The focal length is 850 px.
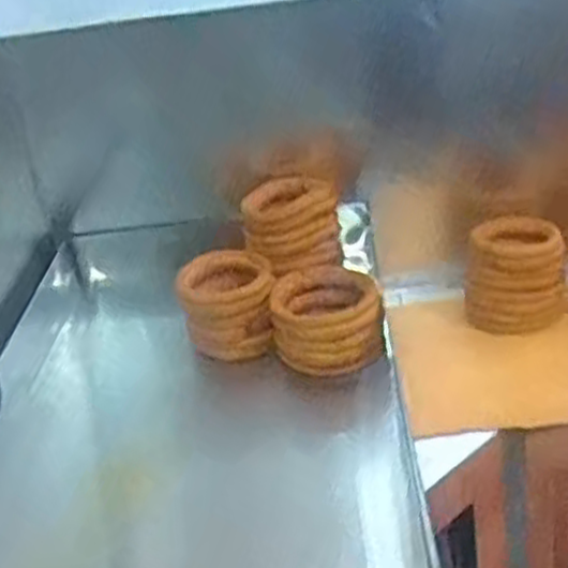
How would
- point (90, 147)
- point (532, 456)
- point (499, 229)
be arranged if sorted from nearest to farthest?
point (532, 456), point (499, 229), point (90, 147)

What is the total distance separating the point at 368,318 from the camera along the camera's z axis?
134.0 cm

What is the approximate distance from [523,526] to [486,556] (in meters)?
0.086

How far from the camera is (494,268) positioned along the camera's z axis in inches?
61.61

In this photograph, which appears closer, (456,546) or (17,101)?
(456,546)

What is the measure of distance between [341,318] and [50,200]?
2.521 ft

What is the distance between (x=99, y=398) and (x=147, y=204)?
415mm

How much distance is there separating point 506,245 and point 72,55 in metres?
0.888

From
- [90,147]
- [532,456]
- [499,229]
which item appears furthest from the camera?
[90,147]

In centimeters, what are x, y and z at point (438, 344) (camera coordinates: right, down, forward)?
(29.1, 11.4, 158.3)

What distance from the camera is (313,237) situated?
1601mm

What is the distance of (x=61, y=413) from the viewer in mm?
1756

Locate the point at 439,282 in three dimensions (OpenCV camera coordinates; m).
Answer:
(0.342, -0.003, 1.854)

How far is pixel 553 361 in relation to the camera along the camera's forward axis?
1464mm

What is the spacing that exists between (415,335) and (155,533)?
740mm

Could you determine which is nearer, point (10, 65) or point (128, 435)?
point (10, 65)

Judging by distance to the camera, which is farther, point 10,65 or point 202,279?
point 10,65

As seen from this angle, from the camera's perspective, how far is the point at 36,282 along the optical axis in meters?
1.868

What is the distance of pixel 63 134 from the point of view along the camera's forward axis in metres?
1.739

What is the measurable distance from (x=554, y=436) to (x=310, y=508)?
63.9 centimetres

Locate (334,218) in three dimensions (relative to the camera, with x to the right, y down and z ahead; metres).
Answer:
(0.097, -0.124, 1.616)

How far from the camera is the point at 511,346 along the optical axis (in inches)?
61.57

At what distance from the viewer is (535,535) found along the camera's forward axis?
4.700ft
